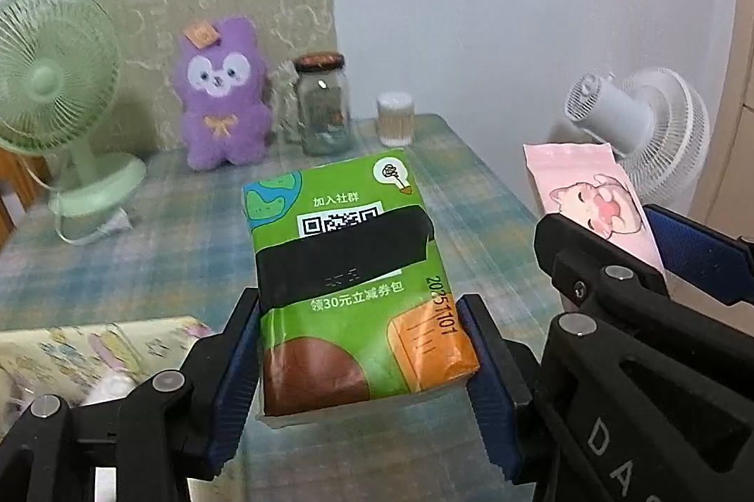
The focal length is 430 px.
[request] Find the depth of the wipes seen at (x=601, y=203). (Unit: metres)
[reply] Approximately 0.133 m.
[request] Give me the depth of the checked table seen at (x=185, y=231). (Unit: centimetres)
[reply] Approximately 49.0 cm.
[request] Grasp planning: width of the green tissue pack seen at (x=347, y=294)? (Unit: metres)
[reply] Approximately 0.046 m.
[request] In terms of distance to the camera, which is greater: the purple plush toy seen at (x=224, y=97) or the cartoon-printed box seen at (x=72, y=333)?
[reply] The purple plush toy.
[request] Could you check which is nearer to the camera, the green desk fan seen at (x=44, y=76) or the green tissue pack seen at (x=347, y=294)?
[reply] The green tissue pack.
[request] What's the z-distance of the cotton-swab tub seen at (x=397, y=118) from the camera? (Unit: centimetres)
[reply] Approximately 62.6 cm.
